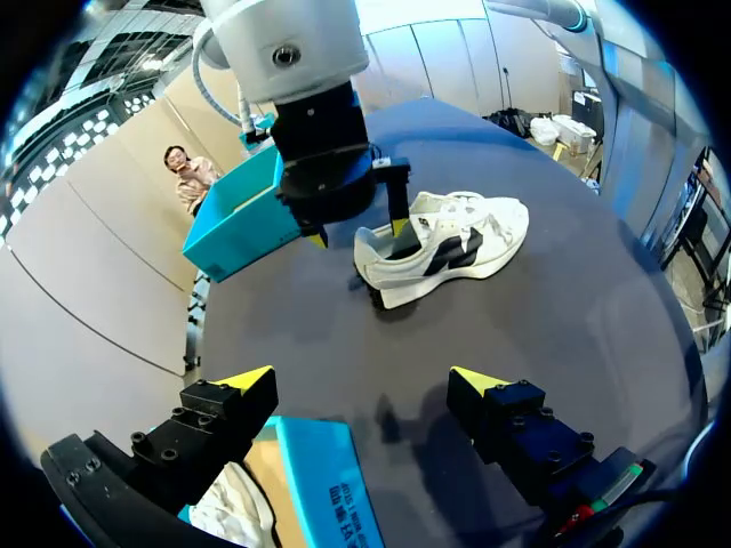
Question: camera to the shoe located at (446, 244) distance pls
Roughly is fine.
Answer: That's 30cm.

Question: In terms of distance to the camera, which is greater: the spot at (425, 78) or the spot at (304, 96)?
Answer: The spot at (425, 78) is farther.

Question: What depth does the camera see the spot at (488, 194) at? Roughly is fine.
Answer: The spot at (488, 194) sits about 42cm away.

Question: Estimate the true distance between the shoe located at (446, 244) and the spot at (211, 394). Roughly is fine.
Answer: Roughly 29cm in a straight line.

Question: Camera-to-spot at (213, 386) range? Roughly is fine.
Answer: Approximately 7cm.

